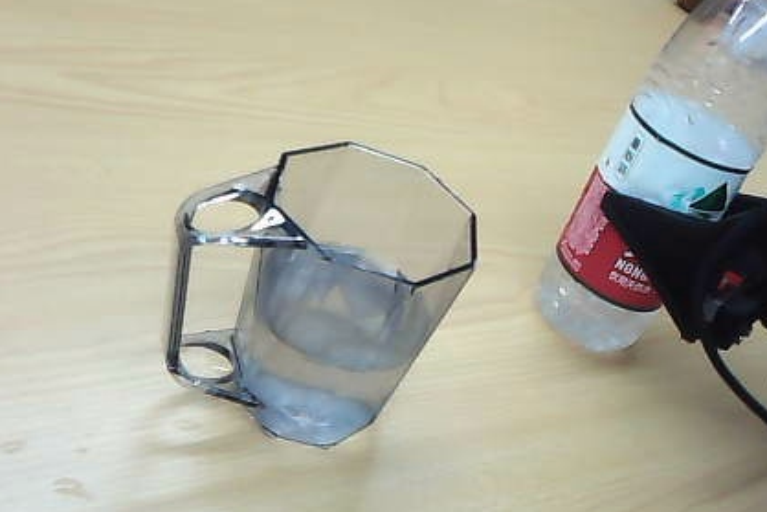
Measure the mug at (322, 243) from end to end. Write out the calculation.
Real span ≈ 11.5 cm
Edge pixels: (233, 401), (376, 151)
Span in pixels = sqrt((376 - 233)^2 + (401 - 151)^2) = 288 px
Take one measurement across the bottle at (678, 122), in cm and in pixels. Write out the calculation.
Real span ≈ 6.5 cm
Edge pixels: (636, 96), (751, 168)
Span in pixels = sqrt((751 - 636)^2 + (168 - 96)^2) = 136 px
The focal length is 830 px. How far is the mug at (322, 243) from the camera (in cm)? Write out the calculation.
Depth = focal length * real span / span in pixels = 830 * 11.5 / 288 = 33.1 cm
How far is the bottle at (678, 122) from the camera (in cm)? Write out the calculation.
Depth = focal length * real span / span in pixels = 830 * 6.5 / 136 = 39.7 cm
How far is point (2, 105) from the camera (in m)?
0.432
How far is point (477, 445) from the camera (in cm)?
37.7
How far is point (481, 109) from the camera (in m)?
0.641
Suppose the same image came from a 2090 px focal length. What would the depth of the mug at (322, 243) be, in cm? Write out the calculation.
Depth = focal length * real span / span in pixels = 2090 * 11.5 / 288 = 83.5 cm
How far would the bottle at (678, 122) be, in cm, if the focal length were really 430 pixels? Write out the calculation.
Depth = focal length * real span / span in pixels = 430 * 6.5 / 136 = 20.6 cm
